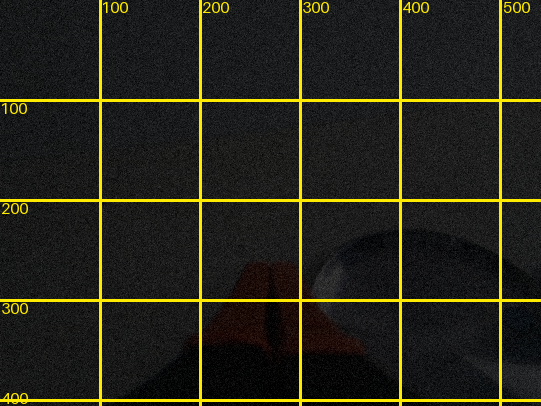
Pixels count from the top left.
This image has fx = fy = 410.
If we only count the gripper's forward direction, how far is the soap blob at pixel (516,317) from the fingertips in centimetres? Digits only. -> 24.6
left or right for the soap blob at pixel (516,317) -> right
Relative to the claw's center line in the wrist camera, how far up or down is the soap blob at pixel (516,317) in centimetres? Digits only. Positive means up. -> -20.0
